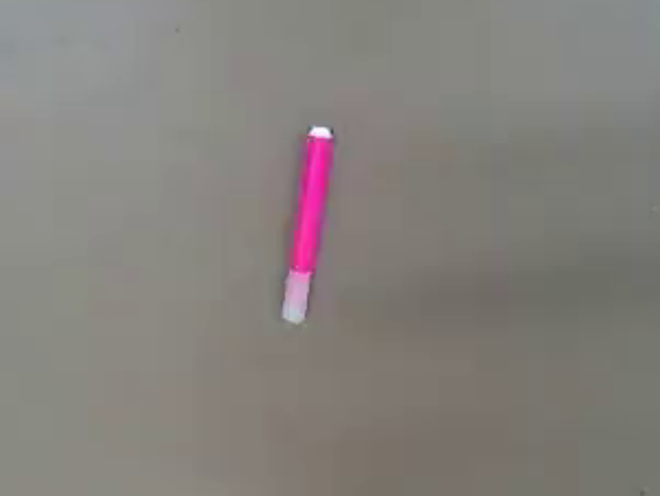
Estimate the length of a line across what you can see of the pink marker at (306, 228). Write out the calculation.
True span: about 13.1 cm
Edges: (293, 323), (321, 128)
Apparent span = sqrt((321 - 293)^2 + (323 - 128)^2) = 197 px
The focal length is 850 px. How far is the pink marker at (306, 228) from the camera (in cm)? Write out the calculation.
Depth = focal length * true span / apparent span = 850 * 13.1 / 197 = 56.5 cm
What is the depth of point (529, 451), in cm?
61.4
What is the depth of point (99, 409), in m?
0.605
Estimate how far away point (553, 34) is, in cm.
54.9
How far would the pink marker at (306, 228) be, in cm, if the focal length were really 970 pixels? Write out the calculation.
Depth = focal length * true span / apparent span = 970 * 13.1 / 197 = 64.5 cm
